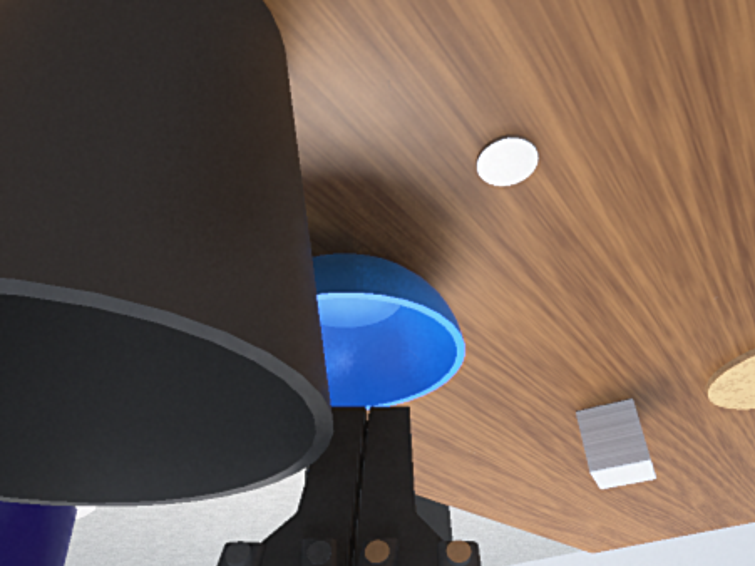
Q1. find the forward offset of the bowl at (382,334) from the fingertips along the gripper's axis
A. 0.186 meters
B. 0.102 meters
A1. B.

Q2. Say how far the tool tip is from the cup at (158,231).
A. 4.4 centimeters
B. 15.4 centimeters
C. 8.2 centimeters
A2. C.

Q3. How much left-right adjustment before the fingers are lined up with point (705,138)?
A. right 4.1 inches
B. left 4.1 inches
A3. A.

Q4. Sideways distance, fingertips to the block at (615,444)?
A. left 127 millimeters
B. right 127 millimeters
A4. B.

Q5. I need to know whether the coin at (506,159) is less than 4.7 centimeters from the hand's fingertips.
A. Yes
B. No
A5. B.

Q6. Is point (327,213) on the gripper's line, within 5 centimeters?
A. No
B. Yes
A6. B.

